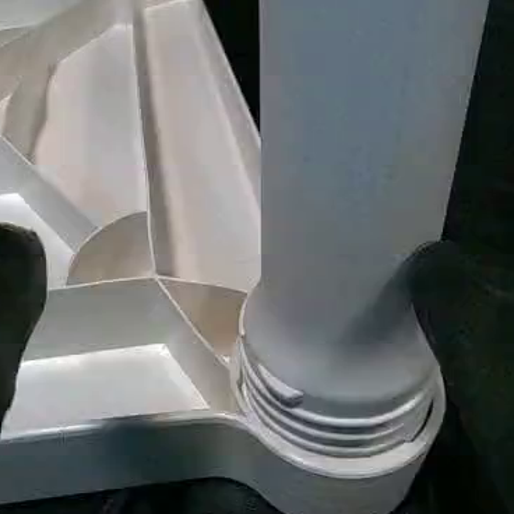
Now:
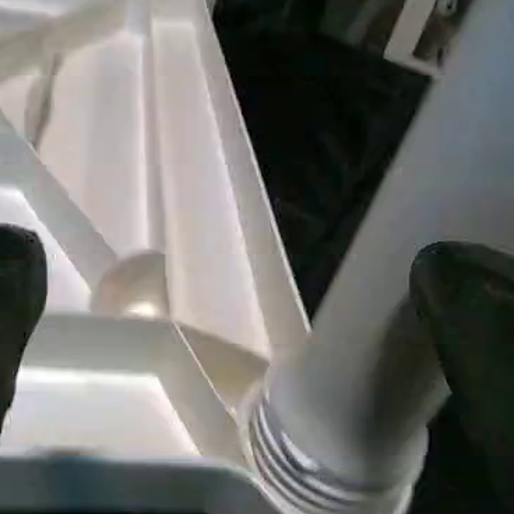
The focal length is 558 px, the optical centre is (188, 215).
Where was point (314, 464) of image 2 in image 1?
[298, 392]
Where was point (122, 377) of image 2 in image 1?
[126, 351]
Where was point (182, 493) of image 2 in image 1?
[187, 455]
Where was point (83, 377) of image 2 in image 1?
[86, 358]
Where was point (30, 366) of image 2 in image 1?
[32, 356]
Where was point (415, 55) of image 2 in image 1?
out of view
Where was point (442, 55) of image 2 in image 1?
out of view
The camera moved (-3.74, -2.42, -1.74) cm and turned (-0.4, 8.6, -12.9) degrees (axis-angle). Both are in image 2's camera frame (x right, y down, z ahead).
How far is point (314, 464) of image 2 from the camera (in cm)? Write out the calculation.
Same point in image 1: (298, 392)
Lens distortion: small
Without the rotation = (298, 392) rotated by (0.4, -8.6, 12.9) degrees = (172, 396)
Parallax in x = 172 - 314 = -142 px
Pixels from centre = 172 - 188 = -16 px
Depth = (focal length * move right - pixels from centre * move ahead) / parallax = (558 * (-3.74) - (-16) * (-1.74)) / (-142) = (-2086.92 - 27.84) / (-142) = -2114.76 / (-142) = 14.9 cm
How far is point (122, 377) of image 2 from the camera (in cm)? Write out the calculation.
Same point in image 1: (126, 351)
Lens distortion: small
Without the rotation = (126, 351) rotated by (0.4, -8.6, 12.9) degrees = (10, 324)
Parallax in x = 10 - 122 = -112 px
Pixels from centre = 10 - 188 = -178 px
Depth = (focal length * move right - pixels from centre * move ahead) / parallax = (558 * (-3.74) - (-178) * (-1.74)) / (-112) = (-2086.92 - 309.72) / (-112) = -2396.64 / (-112) = 21.4 cm
